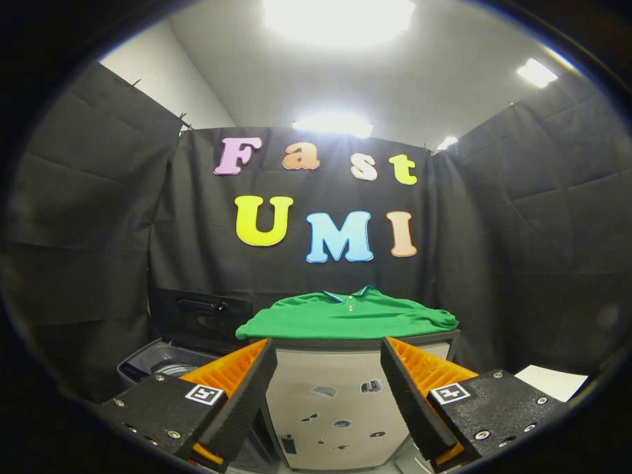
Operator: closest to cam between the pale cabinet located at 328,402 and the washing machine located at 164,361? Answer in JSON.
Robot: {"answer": "pale cabinet"}
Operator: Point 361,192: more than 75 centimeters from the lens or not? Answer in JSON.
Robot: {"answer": true}
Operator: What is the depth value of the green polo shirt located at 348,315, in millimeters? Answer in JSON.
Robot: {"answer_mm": 455}
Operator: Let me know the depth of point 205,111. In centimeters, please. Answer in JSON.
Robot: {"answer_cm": 177.7}
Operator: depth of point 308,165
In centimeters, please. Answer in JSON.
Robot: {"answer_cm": 130.3}
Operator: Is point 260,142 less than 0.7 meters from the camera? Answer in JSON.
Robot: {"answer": false}
